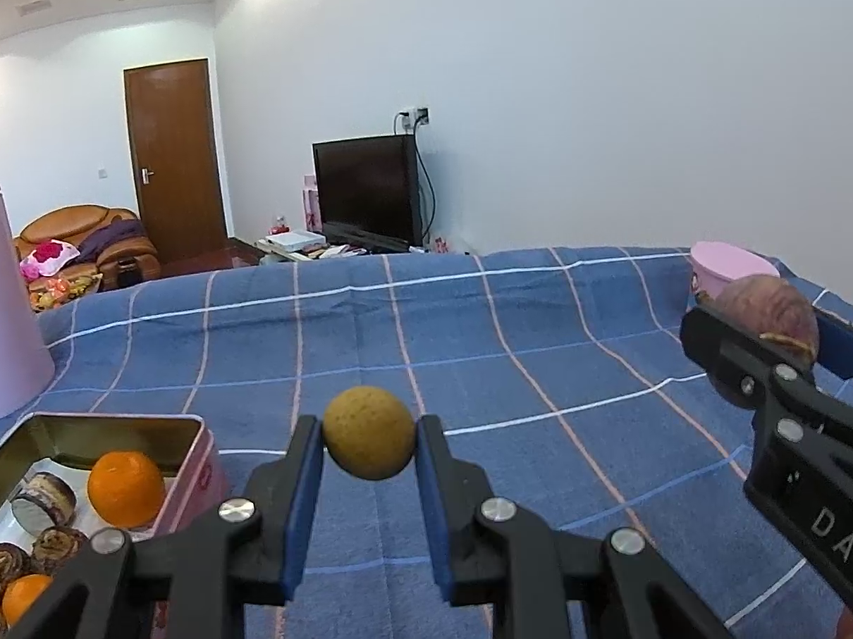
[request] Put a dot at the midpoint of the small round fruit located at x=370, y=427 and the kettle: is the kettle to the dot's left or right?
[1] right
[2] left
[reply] 2
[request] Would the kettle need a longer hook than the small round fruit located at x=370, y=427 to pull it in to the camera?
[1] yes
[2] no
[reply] 1
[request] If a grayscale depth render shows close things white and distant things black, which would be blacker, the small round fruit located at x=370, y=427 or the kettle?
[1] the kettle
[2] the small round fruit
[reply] 1
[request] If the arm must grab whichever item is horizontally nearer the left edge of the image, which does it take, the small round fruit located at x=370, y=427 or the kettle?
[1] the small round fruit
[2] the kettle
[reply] 2
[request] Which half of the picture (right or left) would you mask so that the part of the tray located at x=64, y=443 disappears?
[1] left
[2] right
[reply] 1
